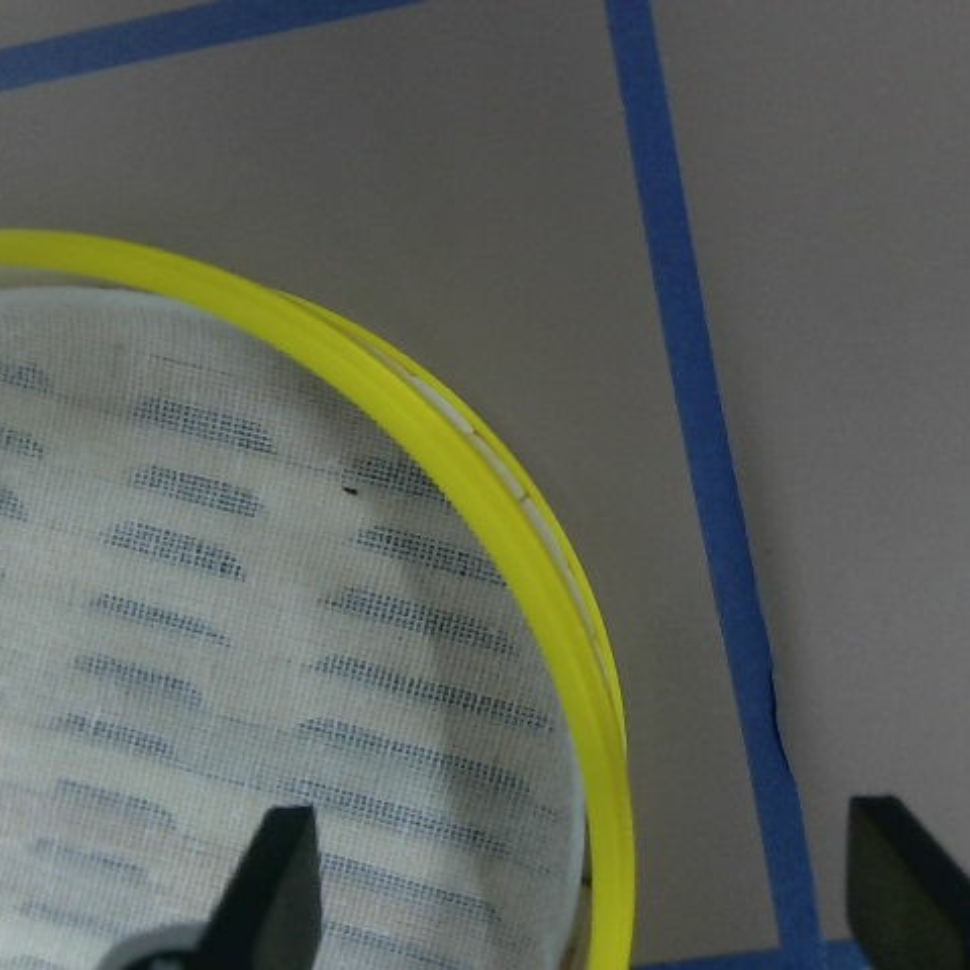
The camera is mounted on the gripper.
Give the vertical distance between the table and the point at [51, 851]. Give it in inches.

1.0 inches

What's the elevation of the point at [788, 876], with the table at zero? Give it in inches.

0.0 inches

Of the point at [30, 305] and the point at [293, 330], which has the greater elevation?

the point at [293, 330]

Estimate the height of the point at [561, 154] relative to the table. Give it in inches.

0.0 inches

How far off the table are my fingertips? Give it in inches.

2.2 inches

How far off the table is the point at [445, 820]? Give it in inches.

0.8 inches

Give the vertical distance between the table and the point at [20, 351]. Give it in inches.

1.0 inches

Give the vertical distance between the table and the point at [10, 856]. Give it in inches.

1.0 inches

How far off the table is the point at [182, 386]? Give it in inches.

0.9 inches

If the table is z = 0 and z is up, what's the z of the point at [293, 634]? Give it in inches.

0.8 inches

